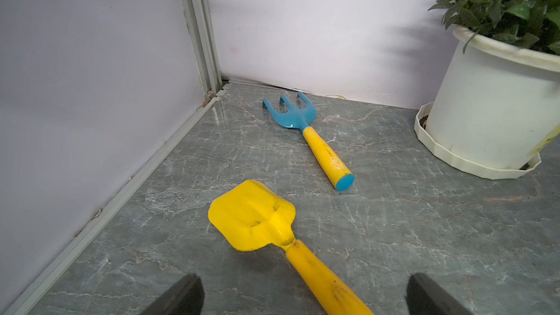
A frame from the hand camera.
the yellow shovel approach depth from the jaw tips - 3.7 inches.
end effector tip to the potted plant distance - 10.8 inches.
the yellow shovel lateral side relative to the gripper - Left.
